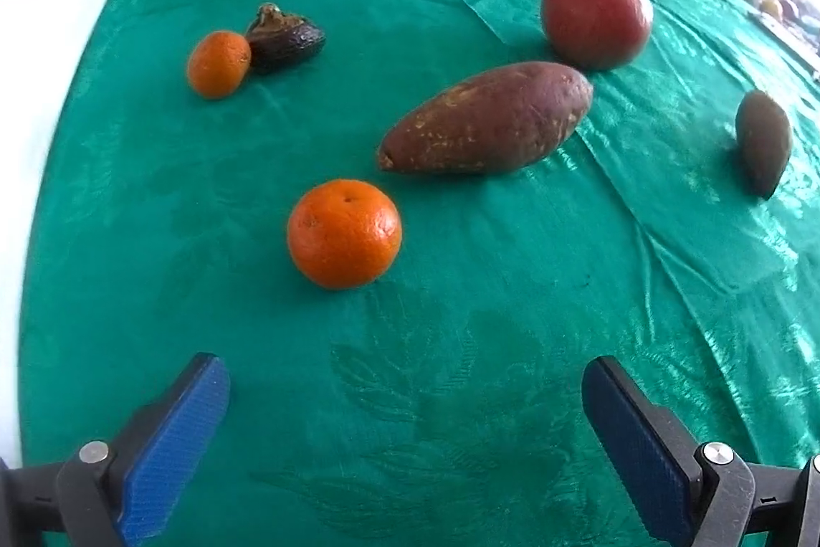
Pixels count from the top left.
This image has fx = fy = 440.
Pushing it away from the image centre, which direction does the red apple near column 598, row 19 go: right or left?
right
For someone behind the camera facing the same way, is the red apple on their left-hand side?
no
